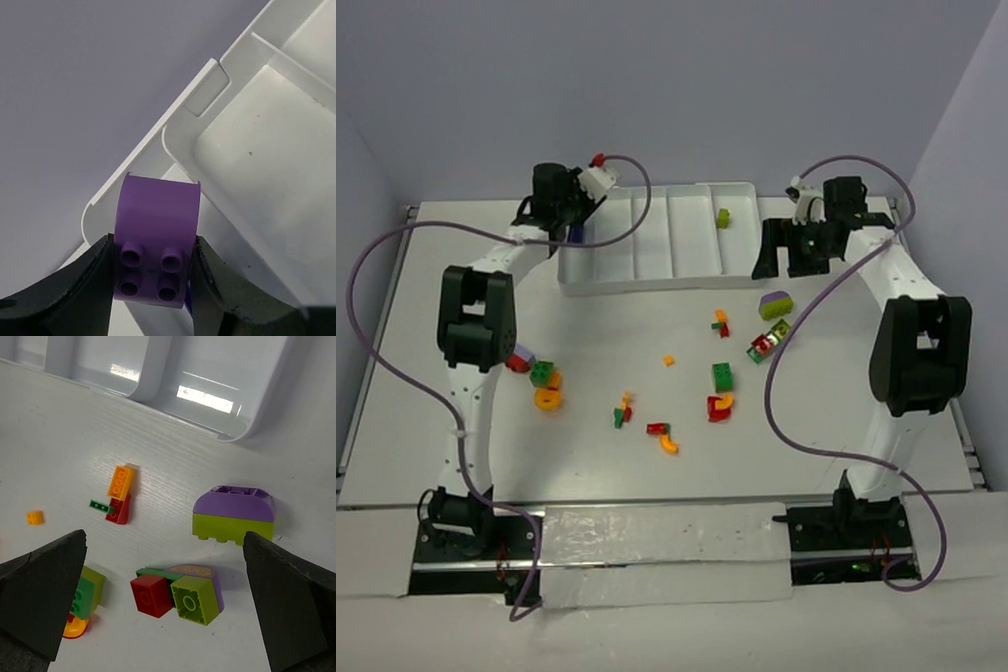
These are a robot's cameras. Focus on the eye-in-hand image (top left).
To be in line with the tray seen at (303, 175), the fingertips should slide 8.3 centimetres to the right.
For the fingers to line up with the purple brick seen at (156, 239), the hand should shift 0.2 centimetres to the right.
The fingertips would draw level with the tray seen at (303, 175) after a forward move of 5.1 centimetres.
